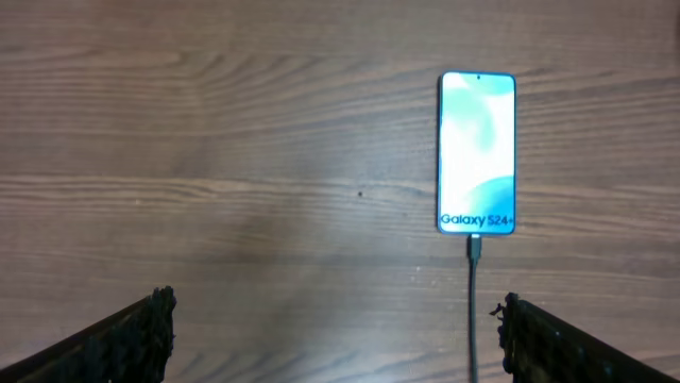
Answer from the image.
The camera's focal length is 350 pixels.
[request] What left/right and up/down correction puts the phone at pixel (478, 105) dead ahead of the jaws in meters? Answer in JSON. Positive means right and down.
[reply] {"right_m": 0.133, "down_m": -0.001}
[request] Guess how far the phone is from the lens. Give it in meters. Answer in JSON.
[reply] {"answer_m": 0.332}
